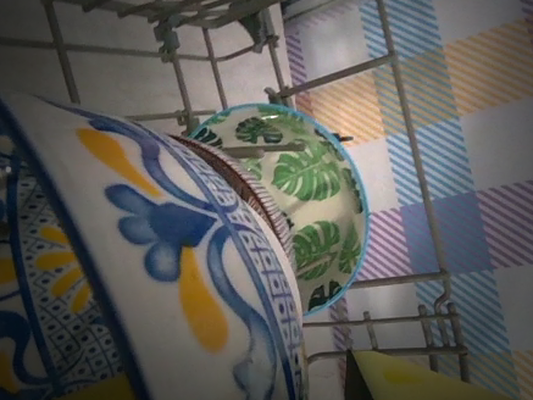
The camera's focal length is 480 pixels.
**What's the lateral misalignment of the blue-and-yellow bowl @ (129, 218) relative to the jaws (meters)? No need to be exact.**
left: 0.02

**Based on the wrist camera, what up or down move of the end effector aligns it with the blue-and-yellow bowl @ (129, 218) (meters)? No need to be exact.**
up: 0.04

